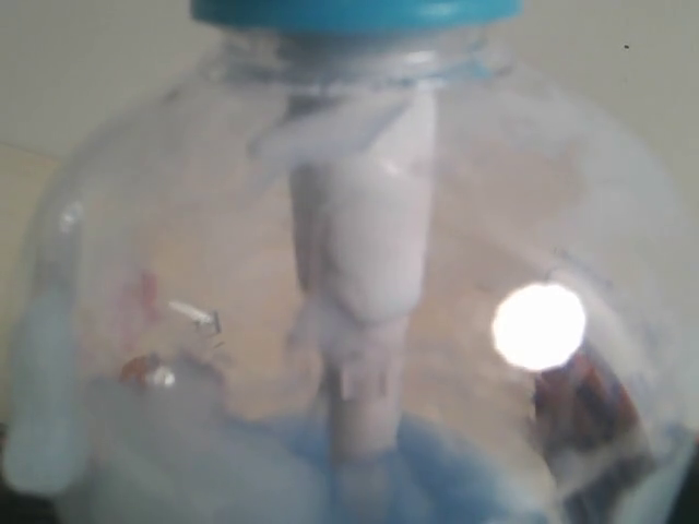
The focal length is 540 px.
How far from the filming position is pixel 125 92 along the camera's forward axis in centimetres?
48.6

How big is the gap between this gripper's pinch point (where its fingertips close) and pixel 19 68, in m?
0.574

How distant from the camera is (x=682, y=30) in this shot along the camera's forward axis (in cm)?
27.1

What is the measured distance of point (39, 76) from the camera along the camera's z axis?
1.746ft

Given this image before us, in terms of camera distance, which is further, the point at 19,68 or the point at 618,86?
the point at 19,68

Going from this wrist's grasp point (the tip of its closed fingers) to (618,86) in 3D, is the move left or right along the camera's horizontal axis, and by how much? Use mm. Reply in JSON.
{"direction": "right", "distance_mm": 146}

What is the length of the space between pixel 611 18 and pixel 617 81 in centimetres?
3.3

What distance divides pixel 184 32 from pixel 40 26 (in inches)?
6.96

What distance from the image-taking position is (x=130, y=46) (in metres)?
0.458

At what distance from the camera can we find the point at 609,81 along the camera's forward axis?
0.296 metres

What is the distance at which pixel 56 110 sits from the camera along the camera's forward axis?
0.543 m

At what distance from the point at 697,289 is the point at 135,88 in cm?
45.9

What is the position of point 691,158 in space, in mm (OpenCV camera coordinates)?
(186, -45, 293)

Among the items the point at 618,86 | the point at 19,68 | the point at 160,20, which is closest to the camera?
the point at 618,86

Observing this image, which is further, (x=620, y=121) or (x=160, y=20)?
(x=160, y=20)

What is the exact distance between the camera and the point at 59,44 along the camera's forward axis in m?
0.499

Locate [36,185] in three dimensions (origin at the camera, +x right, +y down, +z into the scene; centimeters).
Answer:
(-30.0, -5.5, 52.5)

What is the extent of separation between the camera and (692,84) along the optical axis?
279mm

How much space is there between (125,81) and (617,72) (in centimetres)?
39.3

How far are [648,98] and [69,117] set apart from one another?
504 mm

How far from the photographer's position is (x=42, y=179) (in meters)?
0.536

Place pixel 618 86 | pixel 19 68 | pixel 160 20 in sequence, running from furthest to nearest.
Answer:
pixel 19 68 → pixel 160 20 → pixel 618 86

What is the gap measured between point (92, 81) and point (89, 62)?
1.7 centimetres

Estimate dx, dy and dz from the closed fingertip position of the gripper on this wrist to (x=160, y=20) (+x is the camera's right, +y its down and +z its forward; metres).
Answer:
(-0.150, -0.209, 0.310)

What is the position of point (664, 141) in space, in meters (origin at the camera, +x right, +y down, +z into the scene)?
(0.173, -0.055, 0.296)

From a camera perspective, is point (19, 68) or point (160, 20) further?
point (19, 68)
